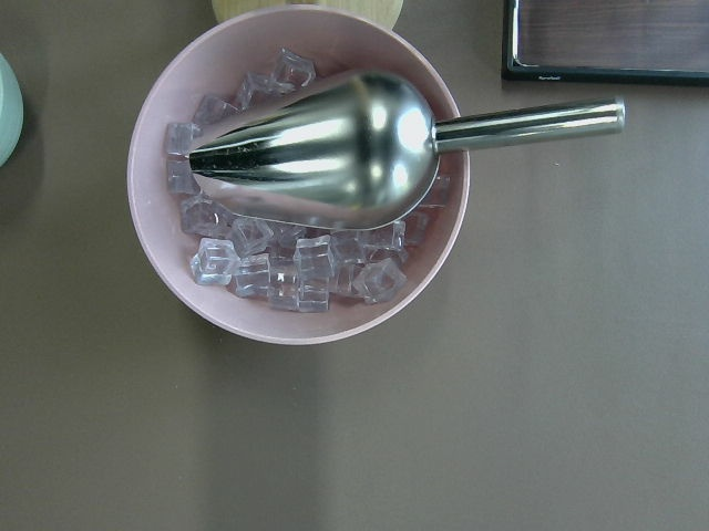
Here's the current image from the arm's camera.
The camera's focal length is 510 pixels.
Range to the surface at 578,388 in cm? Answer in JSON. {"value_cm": 38.3}
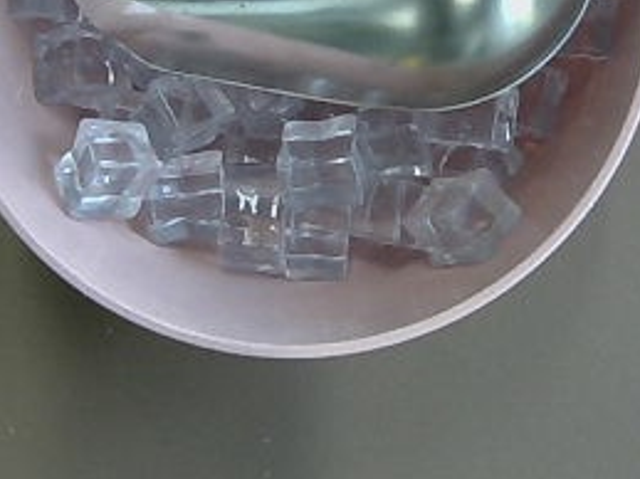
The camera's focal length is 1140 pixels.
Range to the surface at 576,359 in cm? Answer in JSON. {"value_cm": 40.2}
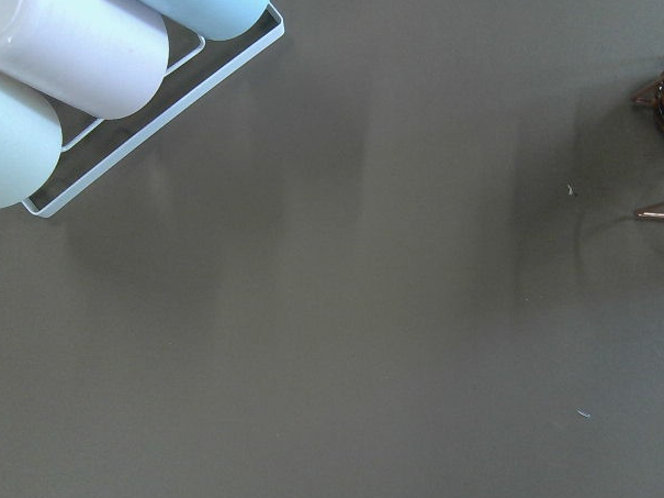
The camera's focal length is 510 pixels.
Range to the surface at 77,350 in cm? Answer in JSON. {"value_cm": 36.0}
